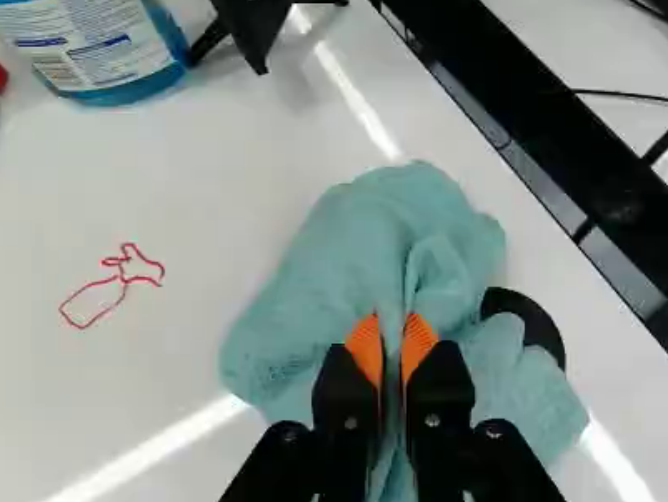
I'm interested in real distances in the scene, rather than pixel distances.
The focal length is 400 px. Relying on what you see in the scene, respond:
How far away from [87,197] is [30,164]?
0.202ft

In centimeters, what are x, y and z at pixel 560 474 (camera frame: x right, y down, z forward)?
(13.7, 13.6, 21.9)

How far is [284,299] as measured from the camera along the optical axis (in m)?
0.219

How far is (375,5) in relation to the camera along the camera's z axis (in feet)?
1.302

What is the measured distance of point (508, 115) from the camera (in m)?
0.337

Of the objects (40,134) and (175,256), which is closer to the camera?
(175,256)

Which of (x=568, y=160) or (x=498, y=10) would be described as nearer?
(x=568, y=160)

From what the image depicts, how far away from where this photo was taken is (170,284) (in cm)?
29.9

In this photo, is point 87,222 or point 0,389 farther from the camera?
point 87,222

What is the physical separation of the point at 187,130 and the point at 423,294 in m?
0.245

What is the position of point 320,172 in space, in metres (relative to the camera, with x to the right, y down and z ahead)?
(-0.009, -0.061, 0.318)

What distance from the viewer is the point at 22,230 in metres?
0.330

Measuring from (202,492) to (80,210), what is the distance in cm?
22.3

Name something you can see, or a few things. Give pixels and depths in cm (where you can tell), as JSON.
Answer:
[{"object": "round black disc", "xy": [527, 322]}, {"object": "towel", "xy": [363, 256], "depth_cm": 22.3}, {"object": "red scribble", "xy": [114, 284], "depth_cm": 30.5}]

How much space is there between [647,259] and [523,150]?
13.3cm

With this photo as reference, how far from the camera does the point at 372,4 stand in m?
0.399

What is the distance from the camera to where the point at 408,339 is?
0.170 meters

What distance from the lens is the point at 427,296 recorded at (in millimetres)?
212
